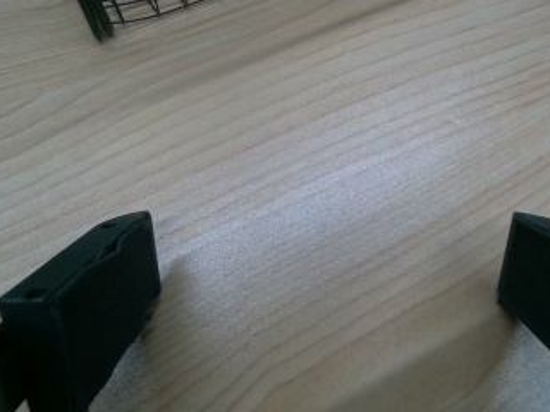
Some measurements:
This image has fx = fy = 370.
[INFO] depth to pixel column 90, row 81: 13.7 cm
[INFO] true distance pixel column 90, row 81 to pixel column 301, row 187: 8.7 cm
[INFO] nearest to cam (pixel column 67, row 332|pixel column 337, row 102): pixel column 67, row 332
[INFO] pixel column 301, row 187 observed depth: 11.4 cm
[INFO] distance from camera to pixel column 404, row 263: 10.2 cm
